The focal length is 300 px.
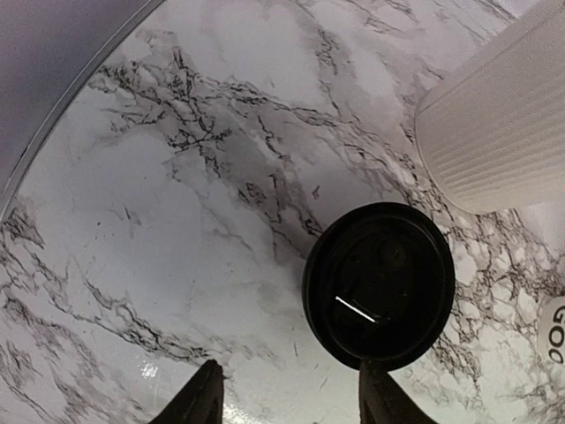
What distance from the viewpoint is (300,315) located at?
0.539ft

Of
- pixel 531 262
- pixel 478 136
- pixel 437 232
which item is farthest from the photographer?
pixel 531 262

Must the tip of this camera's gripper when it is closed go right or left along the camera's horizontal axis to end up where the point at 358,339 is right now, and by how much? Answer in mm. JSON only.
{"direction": "right", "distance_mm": 37}

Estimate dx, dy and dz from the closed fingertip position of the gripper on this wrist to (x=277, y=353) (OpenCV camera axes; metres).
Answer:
(-0.007, 0.025, 0.067)

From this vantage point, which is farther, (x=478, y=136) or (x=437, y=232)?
(x=437, y=232)

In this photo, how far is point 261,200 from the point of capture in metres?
0.17

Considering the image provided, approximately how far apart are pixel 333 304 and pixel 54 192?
0.596 ft

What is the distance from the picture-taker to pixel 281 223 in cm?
16.8

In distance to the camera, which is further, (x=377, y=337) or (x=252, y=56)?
(x=252, y=56)

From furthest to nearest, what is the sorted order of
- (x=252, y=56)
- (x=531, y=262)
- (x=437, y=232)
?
(x=531, y=262) > (x=252, y=56) > (x=437, y=232)

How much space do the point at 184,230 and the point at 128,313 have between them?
0.06 metres

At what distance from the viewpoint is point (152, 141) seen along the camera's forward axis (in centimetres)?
16.2

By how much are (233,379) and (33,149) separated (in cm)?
19.9

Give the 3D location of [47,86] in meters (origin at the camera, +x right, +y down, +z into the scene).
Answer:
(-0.167, -0.091, 0.146)

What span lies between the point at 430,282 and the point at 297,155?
10.8 centimetres

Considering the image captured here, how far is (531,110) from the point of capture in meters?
0.10

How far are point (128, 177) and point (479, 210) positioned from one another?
23.0 centimetres

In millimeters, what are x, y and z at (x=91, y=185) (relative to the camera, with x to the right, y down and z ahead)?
(-119, -20, 153)

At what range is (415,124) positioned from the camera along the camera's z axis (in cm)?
18.9

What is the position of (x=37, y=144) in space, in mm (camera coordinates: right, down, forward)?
(-171, -50, 150)

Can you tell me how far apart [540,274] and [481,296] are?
85 mm

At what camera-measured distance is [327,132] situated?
0.18m

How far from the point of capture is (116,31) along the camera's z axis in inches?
6.49

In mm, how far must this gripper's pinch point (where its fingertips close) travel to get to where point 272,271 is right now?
76

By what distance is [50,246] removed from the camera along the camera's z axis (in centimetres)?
14.5

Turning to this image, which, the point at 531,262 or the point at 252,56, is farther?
the point at 531,262

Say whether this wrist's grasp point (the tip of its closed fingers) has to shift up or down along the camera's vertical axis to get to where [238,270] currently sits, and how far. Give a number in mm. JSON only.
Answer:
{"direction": "up", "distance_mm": 24}
